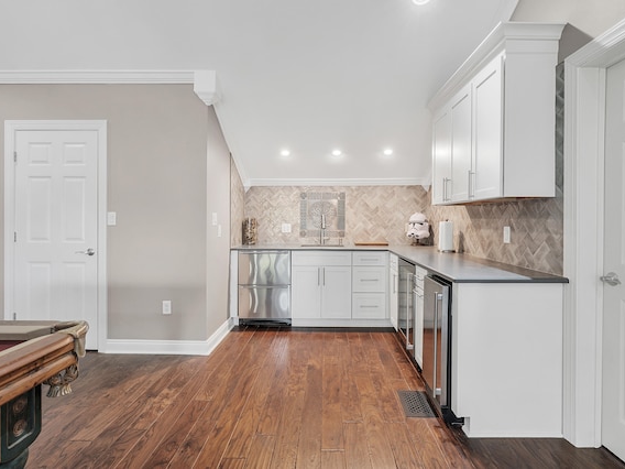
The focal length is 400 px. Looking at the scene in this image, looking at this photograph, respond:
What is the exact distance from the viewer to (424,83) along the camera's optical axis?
11.3 ft

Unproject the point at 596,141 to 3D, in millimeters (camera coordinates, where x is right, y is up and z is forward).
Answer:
(1469, 480, 2018)

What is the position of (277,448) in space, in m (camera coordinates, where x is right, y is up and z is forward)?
(-0.17, -1.08, 2.01)

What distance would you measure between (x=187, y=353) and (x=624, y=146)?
336 centimetres

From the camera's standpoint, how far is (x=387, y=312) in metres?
4.23

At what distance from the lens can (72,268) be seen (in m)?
3.48

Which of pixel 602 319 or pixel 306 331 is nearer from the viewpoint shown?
pixel 602 319

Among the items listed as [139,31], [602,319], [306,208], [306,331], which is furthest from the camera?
[306,208]

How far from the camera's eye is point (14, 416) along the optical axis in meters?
1.02

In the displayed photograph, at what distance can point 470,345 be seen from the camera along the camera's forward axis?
2110 mm

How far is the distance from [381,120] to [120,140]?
2.36 meters

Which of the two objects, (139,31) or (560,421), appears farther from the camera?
(139,31)

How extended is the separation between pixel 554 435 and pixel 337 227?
3.27 meters

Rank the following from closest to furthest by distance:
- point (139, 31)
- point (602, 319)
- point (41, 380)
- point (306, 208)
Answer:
point (41, 380) < point (602, 319) < point (139, 31) < point (306, 208)

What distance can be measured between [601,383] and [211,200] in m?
3.07

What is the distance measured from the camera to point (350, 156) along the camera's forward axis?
4.45 meters

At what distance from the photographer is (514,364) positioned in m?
2.09

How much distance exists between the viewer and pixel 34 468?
1.86 meters

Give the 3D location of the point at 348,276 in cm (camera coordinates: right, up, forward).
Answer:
(39, -46, 428)

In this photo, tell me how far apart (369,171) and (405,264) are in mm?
1682

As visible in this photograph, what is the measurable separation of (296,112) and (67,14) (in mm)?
1896

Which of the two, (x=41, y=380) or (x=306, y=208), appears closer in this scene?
(x=41, y=380)

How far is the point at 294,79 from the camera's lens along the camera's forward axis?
344cm
